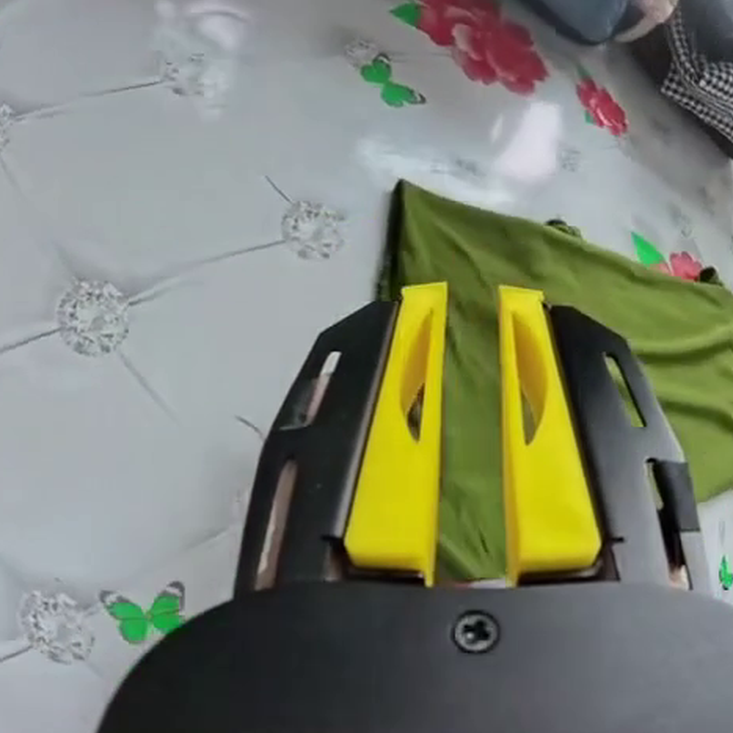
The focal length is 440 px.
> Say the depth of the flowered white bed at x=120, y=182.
about 0.221 metres
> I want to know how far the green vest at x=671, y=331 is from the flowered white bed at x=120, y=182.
about 0.462 metres
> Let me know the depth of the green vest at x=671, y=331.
about 0.359 metres
